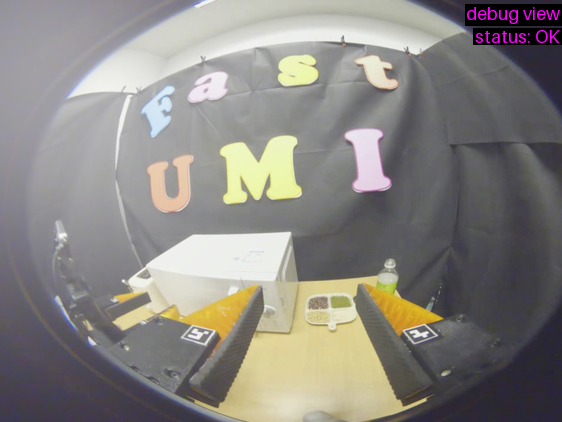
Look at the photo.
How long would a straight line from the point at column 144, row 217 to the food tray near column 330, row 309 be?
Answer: 43.6 inches.
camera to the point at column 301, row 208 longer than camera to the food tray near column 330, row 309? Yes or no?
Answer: Yes.
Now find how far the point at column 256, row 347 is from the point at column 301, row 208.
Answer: 24.0 inches.
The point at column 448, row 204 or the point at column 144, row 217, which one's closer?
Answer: The point at column 448, row 204.
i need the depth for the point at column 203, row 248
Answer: 22.8 inches.
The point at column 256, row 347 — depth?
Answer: 15.1 inches.
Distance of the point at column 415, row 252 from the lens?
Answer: 27.4 inches.
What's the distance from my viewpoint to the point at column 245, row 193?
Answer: 31.6 inches.
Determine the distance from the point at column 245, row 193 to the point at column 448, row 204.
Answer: 37.6 inches.
